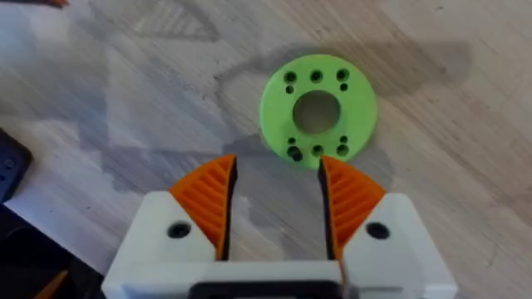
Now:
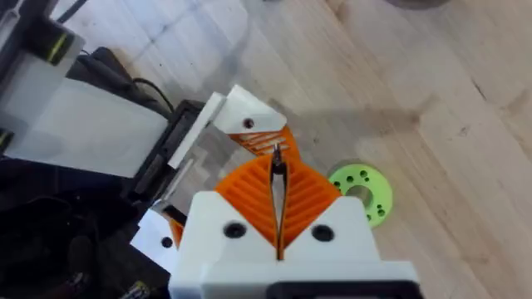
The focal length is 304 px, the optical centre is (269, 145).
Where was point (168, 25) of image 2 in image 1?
out of view
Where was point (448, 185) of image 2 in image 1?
[452, 90]
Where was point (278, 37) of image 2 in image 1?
out of view
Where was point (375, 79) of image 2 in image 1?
out of view
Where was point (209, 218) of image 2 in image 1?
on the gripper
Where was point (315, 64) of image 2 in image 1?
out of view
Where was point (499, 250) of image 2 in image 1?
out of view
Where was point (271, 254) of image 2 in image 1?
on the gripper
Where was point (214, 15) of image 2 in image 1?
out of view
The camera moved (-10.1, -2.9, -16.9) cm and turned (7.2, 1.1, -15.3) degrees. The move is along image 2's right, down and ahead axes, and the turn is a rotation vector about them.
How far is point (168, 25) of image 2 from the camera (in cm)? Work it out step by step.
In image 1: out of view, so can't triangulate
Depth by eye ≈ 43.9 cm
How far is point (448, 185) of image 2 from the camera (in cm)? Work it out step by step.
In image 1: (452, 90)
Lens distortion: small
Without the rotation = (452, 90) rotated by (-7.2, -1.1, 15.3) degrees = (446, 177)
Disparity in y = 177 - 185 = -8 px, too small to triangulate
Depth by eye ≈ 41.0 cm
